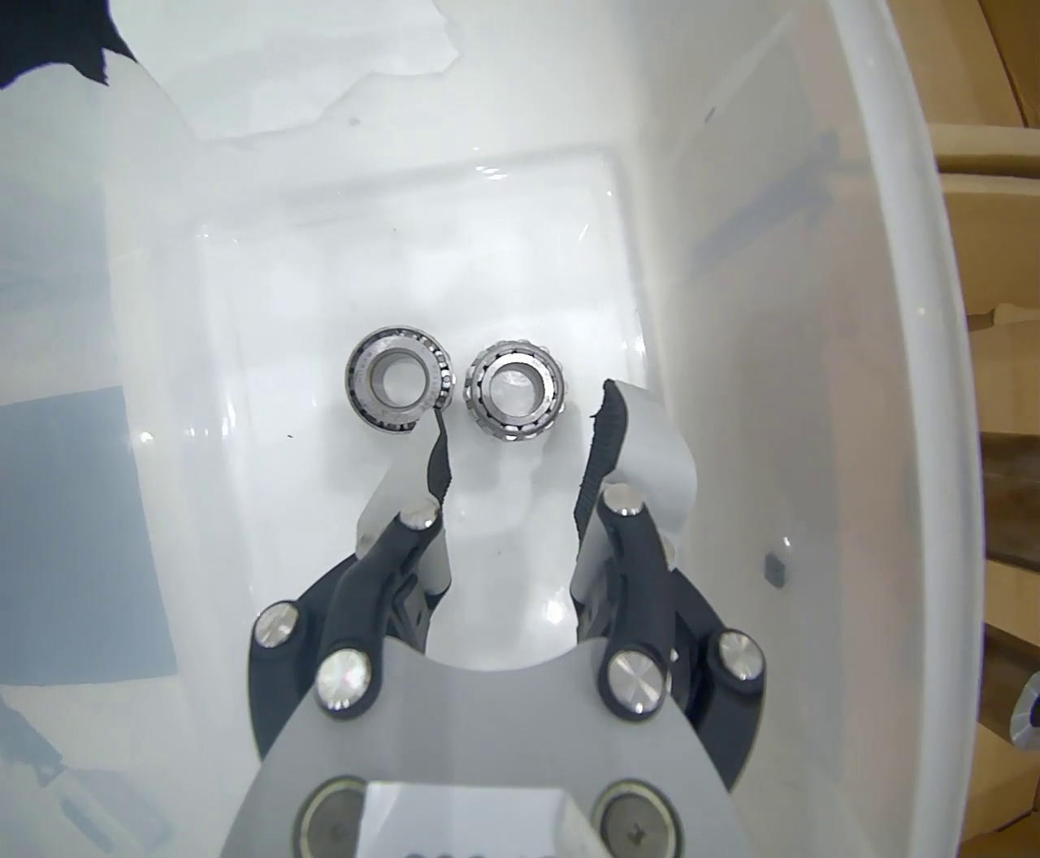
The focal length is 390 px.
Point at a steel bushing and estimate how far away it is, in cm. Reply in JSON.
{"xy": [514, 388], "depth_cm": 14.6}
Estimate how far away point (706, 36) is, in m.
0.09
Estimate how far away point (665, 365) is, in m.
0.15
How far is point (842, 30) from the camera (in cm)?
5.8
